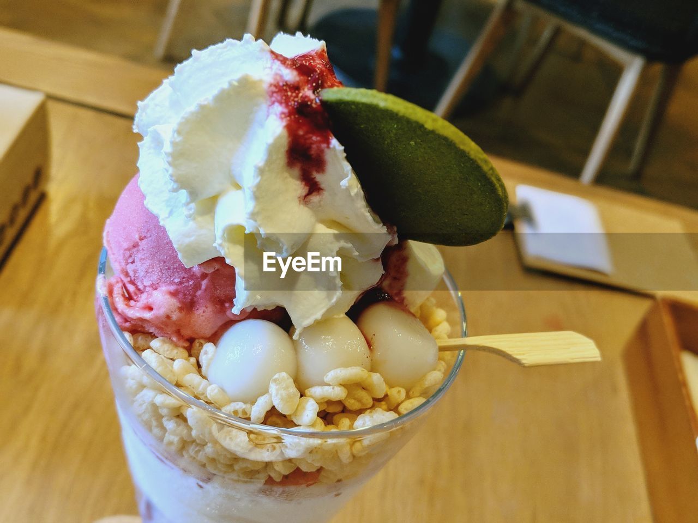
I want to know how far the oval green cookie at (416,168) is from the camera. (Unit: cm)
around 23.4 cm
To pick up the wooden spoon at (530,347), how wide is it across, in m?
around 0.009 m
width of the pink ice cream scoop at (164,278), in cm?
around 4.1 cm
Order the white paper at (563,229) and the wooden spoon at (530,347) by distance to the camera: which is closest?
the wooden spoon
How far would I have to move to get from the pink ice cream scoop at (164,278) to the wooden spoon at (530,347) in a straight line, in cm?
around 9.9 cm
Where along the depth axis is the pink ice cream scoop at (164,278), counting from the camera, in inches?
around 10.1 in
